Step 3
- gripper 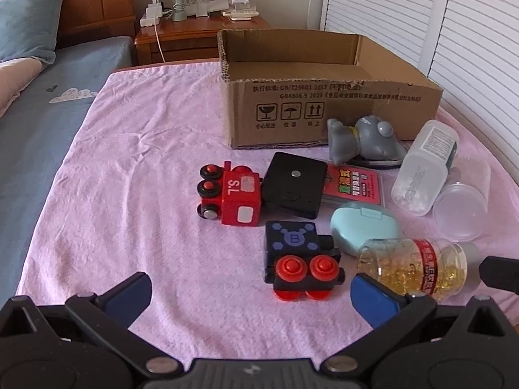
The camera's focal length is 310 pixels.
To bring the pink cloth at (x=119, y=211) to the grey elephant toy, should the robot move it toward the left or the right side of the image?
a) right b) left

a

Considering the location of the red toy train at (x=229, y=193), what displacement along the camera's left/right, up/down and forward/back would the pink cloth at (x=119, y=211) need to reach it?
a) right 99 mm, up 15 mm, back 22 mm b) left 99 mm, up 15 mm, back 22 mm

a

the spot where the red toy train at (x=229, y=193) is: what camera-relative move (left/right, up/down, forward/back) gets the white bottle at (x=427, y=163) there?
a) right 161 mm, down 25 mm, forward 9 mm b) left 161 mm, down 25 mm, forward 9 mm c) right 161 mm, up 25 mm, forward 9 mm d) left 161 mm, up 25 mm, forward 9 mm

b

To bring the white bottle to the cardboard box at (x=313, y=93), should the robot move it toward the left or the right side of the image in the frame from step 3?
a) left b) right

a

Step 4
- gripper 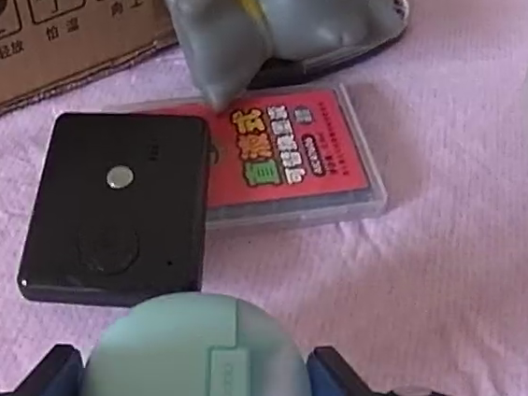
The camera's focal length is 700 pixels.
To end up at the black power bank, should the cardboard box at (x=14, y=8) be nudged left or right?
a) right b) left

a

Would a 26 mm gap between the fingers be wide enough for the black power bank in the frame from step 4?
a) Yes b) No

b

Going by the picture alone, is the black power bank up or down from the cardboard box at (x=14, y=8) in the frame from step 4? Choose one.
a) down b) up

a

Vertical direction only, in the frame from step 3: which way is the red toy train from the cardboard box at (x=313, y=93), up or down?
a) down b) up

a

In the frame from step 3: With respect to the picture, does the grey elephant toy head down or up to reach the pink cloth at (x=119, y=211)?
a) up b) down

b

